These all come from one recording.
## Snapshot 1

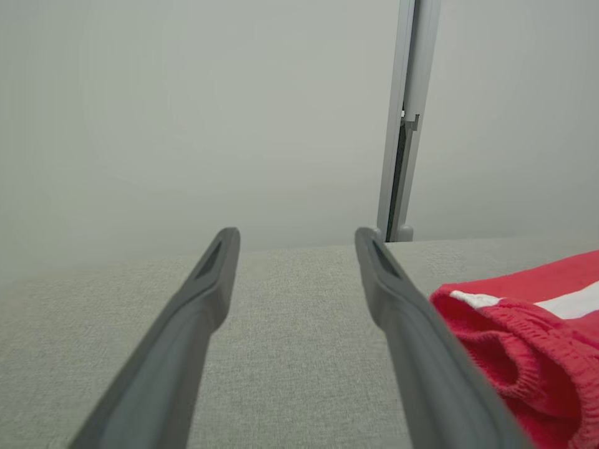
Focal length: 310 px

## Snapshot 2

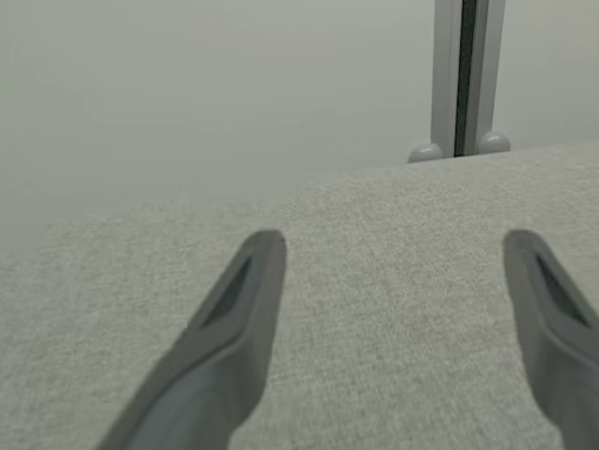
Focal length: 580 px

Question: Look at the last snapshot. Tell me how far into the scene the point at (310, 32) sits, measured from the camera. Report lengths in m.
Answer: Maybe 0.585 m.

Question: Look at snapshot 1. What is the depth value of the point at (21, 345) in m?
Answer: Roughly 0.258 m.

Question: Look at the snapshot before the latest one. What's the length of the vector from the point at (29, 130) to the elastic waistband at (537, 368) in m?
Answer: Just about 0.883 m.

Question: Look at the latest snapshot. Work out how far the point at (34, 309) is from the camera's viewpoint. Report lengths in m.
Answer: That's 0.214 m.

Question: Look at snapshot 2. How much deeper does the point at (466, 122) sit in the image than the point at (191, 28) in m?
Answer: The gap is 0.102 m.

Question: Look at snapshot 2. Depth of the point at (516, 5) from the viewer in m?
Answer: Depth: 0.597 m.

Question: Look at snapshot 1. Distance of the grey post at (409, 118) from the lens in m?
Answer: 0.687 m, roughly.

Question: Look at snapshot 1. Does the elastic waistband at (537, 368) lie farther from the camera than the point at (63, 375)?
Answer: no

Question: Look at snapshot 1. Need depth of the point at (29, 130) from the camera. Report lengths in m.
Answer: 0.622 m or so.

